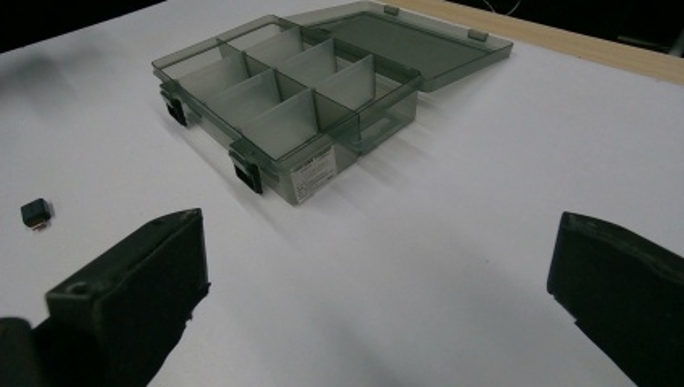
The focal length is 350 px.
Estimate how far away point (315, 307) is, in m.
0.184
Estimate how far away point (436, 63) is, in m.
0.332
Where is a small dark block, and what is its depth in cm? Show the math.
Position in the image: (34, 213)
Opposite edges: (37, 199), (37, 228)
Size in pixels = 228 - 199 = 29 px
True size ≈ 2.1 cm
Depth = focal length * true size / size in pixels = 350 * 2.1 / 29 = 25.3 cm
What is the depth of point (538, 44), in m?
0.348
